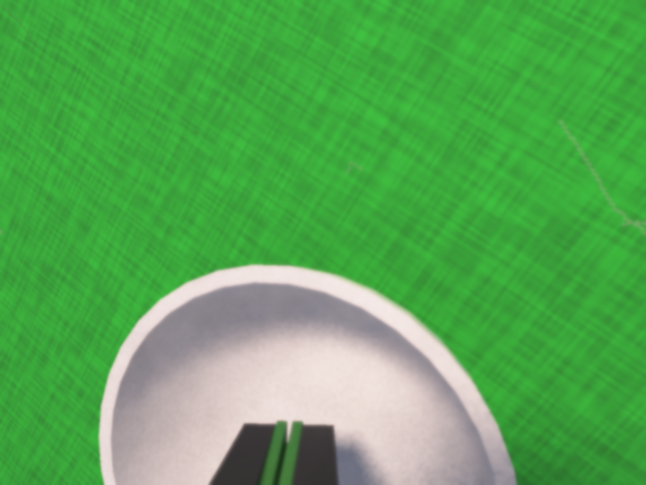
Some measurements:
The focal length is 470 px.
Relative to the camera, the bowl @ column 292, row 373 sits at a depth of 4 in.
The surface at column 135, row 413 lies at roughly 4 in from the camera.
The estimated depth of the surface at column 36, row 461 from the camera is 6 in.
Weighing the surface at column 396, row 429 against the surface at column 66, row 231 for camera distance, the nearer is the surface at column 396, row 429.
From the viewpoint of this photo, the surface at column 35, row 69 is 5 in away.
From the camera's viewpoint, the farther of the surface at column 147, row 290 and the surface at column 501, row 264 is the surface at column 147, row 290.
